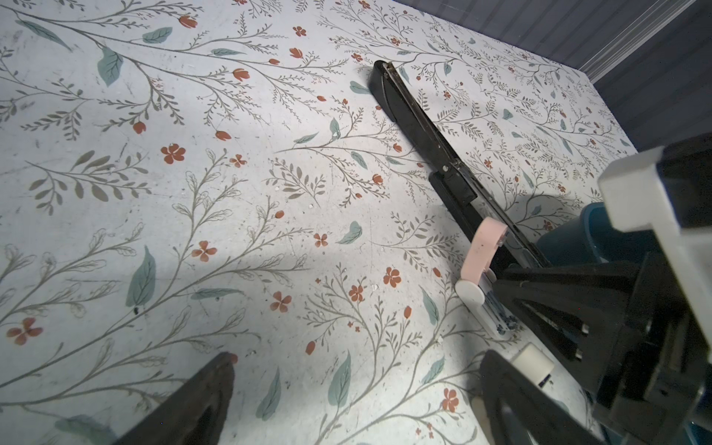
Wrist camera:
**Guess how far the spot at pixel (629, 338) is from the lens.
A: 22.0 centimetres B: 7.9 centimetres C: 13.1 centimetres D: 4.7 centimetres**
C: 13.1 centimetres

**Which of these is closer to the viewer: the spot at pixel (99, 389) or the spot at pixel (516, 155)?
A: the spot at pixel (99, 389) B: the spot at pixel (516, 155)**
A: the spot at pixel (99, 389)

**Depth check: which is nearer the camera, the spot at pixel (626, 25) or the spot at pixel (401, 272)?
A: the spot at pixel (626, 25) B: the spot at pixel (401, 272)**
B: the spot at pixel (401, 272)

